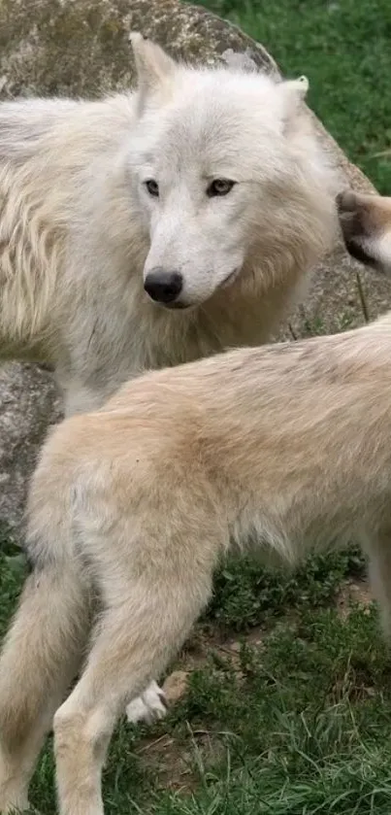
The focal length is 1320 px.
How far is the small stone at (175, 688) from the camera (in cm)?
550.8
